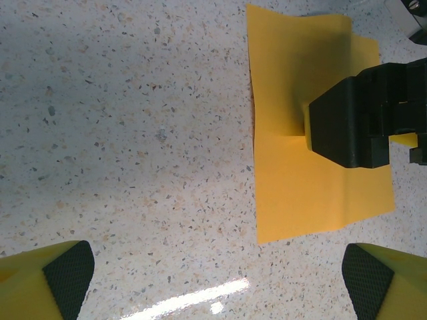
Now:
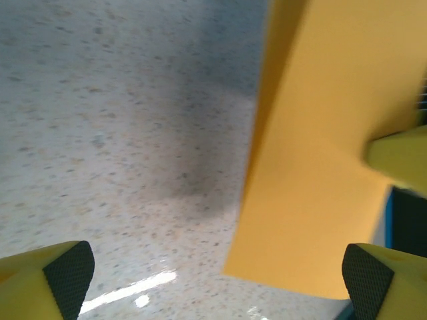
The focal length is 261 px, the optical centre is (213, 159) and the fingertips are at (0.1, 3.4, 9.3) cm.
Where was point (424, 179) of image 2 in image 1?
out of view
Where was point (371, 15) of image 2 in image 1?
out of view
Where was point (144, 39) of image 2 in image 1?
[200, 34]
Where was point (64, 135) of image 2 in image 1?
[130, 130]
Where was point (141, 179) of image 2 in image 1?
[204, 171]
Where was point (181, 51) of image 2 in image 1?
[237, 42]
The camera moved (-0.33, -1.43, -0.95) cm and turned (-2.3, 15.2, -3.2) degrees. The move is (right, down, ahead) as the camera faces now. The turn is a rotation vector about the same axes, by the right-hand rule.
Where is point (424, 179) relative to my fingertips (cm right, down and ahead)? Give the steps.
Same point in image 1: out of view, so can't triangulate
Depth ≈ 12.9 cm
Right of the camera ≈ 10.6 cm
Down from the camera ≈ 1.0 cm
From the fingertips = (right, down, depth) - fingertips = (10.6, 1.0, 12.9) - (0.1, 3.4, 9.3) = (10.5, -2.4, 3.6) cm
Between the fingers? no
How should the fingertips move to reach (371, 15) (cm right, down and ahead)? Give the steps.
Same point in image 1: out of view, so can't triangulate
Depth ≈ 13.7 cm
Right of the camera ≈ 8.4 cm
Down from the camera ≈ -7.7 cm
From the fingertips = (right, down, depth) - fingertips = (8.4, -7.7, 13.7) - (0.1, 3.4, 9.3) = (8.3, -11.1, 4.4) cm
Between the fingers? no
